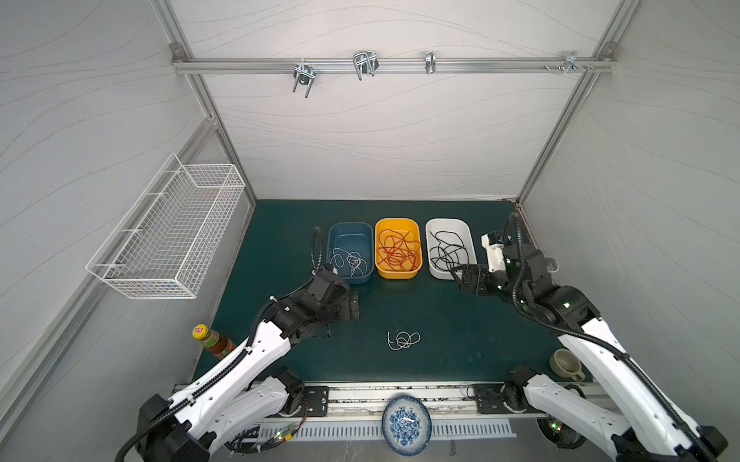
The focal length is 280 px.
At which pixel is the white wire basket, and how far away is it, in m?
(163, 248), 0.686 m
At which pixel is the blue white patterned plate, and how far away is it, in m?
(406, 426), 0.709 m
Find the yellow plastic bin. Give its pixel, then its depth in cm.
(399, 242), 108.3 cm
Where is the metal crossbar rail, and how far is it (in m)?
(180, 66), 0.786 m
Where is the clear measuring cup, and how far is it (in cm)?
(549, 261), 82.3 cm
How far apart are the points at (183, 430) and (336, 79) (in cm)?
88.6
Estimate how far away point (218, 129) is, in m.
0.958
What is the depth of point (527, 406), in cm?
65.4
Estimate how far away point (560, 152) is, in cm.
102.5
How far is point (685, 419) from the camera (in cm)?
39.2
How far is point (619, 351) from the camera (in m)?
0.435
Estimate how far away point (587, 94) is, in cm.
89.2
